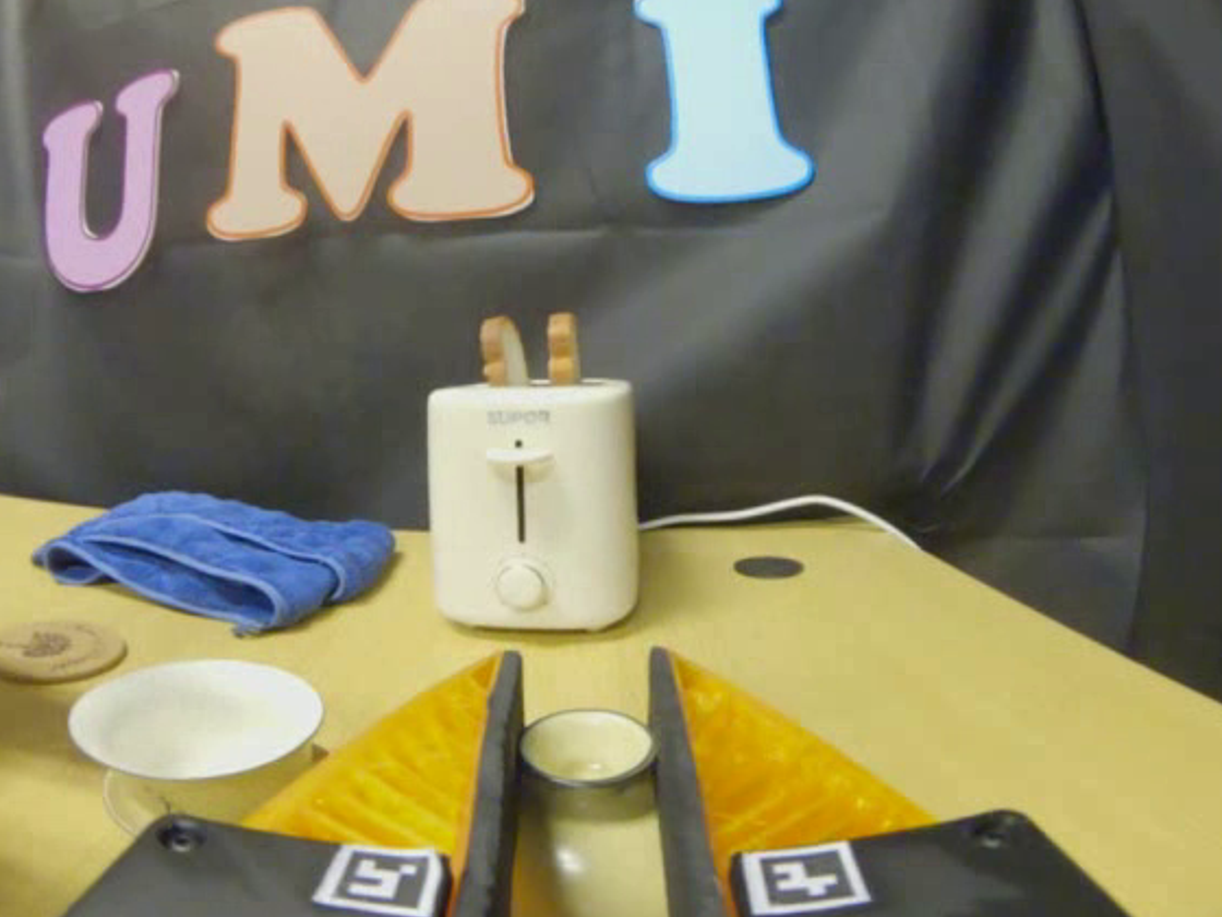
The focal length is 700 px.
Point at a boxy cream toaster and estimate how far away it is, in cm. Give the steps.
Position in the image: (531, 503)
Edge pixels: (427, 478), (637, 470)
Size in the image = √((637 - 427)² + (478 - 470)²) = 210 px
True size ≈ 12.7 cm
Distance = focal length · true size / size in the image = 700 · 12.7 / 210 = 42.3 cm
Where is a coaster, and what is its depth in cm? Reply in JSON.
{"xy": [53, 649], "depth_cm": 28.8}
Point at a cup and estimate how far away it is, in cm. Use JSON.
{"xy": [583, 819], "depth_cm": 9.8}
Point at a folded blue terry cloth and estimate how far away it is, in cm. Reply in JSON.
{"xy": [221, 555], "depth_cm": 42.5}
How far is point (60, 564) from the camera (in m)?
0.411
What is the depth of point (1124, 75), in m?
0.501
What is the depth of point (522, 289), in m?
0.692
